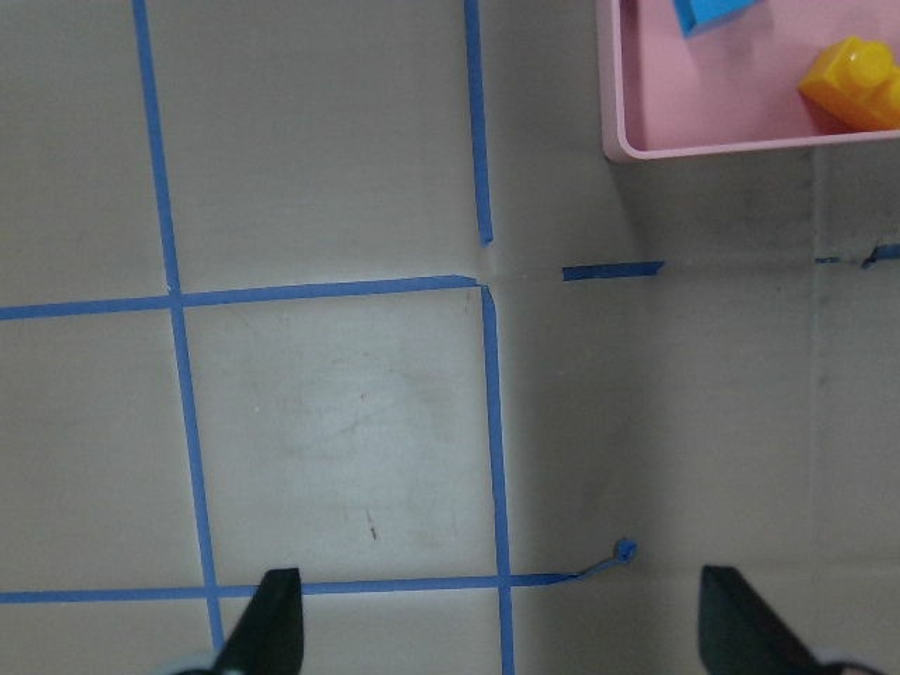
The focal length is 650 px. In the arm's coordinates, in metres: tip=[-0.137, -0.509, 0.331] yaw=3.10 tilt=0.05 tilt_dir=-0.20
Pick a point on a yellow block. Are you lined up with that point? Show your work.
Yellow block: at (851, 80)
Where the gripper would land: (494, 368)
Error right in the picture ≈ 0.229 m
Error up in the picture ≈ 0.189 m
Picture right, in the arm's axes = (cos(yaw), sin(yaw)) = (cos(3.10), sin(3.10)) = (-0.999, 0.042)
Picture up, in the arm's axes = (-sin(yaw), cos(yaw)) = (-0.042, -0.999)
Move = error right × picture right + error up × picture up = 0.229 × (-0.999, 0.042) + 0.189 × (-0.042, -0.999) = (-0.237, -0.179) m
Goal = tip + move = (-0.137, -0.509) + (-0.237, -0.179) = (-0.374, -0.688) m
Distance to move = √((-0.237)² + (-0.179)²) = 0.297 m
Lined up (within 0.02 m)? 0.297 ≥ 0.02, so no
